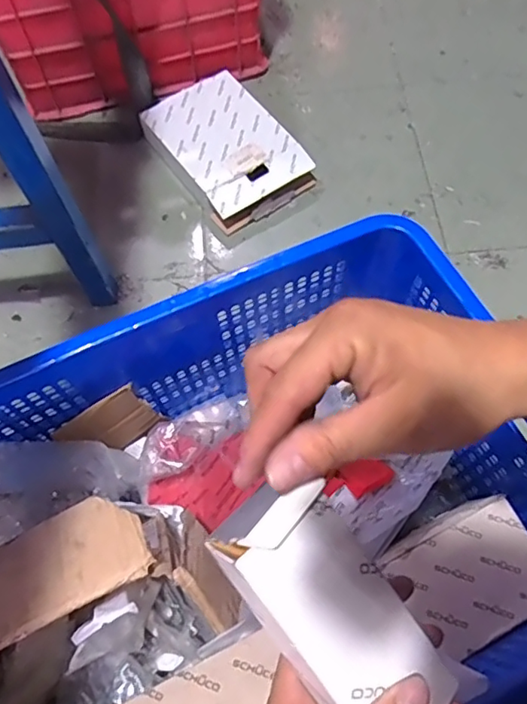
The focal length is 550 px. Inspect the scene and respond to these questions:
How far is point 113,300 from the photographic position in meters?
0.883

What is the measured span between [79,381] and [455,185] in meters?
0.728

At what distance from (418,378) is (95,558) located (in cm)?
32.9

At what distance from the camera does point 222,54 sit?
106.1cm

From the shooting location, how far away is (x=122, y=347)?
24.99 inches

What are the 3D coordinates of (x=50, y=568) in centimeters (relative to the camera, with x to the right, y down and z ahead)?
(-17.6, 17.8, 45.3)

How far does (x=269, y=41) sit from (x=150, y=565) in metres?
1.133

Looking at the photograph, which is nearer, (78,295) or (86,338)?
(86,338)

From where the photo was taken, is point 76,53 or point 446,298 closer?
point 446,298

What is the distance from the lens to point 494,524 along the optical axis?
1.807ft

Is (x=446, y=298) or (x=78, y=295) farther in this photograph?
(x=78, y=295)

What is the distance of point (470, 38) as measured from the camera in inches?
44.55

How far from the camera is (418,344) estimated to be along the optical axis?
243 mm

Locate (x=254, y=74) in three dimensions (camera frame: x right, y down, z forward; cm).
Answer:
(-1.9, -56.1, 111.7)

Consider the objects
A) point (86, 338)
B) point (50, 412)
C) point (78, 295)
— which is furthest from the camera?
point (78, 295)

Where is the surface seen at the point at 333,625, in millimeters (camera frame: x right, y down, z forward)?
(32, 128, 257)

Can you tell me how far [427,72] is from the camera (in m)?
1.096

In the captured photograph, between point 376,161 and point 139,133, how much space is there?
0.456m

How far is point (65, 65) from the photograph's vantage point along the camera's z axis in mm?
1000

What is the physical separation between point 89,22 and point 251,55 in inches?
12.25

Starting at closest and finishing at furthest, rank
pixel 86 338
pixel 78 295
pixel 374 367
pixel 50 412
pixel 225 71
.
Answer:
pixel 374 367, pixel 86 338, pixel 50 412, pixel 78 295, pixel 225 71

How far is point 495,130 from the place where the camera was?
1.014 meters

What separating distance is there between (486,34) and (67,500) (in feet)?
3.905
